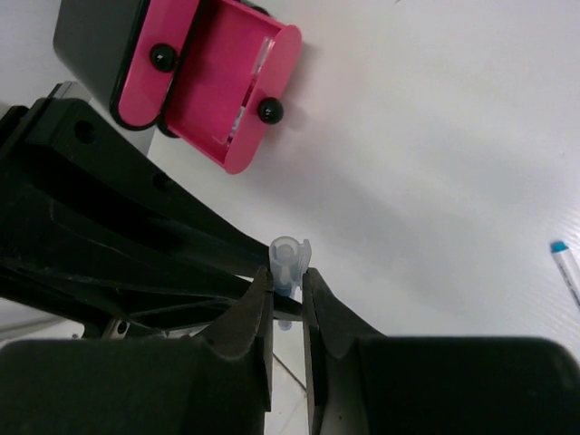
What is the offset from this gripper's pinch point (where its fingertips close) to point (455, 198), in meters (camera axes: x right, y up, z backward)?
(0.163, 0.045, -0.210)

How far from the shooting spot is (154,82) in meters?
0.410

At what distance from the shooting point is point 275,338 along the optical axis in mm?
505

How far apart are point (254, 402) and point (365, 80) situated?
40.8 centimetres

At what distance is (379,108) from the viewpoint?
1.321 ft

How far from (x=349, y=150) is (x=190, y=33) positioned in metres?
0.227

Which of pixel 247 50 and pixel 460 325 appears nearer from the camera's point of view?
pixel 460 325

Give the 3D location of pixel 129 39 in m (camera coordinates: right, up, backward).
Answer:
(-0.175, 0.191, -0.368)

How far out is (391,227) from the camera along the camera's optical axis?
0.399m

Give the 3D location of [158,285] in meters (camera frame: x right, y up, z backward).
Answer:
(-0.051, -0.024, -0.132)

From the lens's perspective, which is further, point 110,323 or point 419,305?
point 419,305

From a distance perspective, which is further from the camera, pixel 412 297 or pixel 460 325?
pixel 412 297

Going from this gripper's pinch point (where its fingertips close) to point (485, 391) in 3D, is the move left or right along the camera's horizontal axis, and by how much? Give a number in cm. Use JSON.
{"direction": "right", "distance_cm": 1.9}

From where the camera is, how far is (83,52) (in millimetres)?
429

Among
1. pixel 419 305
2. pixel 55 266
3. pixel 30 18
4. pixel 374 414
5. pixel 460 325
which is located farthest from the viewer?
pixel 30 18

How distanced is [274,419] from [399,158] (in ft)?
1.301

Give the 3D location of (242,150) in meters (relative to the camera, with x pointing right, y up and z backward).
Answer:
(-0.064, 0.084, -0.420)

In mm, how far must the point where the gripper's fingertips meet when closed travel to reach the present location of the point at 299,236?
326

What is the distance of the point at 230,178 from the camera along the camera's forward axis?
0.547 meters

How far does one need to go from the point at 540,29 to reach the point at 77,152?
1.239 feet

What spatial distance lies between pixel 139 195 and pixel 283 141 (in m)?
0.366

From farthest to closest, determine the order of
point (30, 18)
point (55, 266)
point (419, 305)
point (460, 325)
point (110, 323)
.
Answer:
point (30, 18)
point (419, 305)
point (460, 325)
point (110, 323)
point (55, 266)

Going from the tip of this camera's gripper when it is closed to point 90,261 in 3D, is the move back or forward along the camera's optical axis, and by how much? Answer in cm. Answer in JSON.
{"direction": "back", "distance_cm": 2.9}

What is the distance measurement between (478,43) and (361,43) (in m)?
0.129

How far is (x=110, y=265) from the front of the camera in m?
0.124

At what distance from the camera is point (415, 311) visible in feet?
1.265

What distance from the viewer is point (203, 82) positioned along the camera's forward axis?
1.519 ft
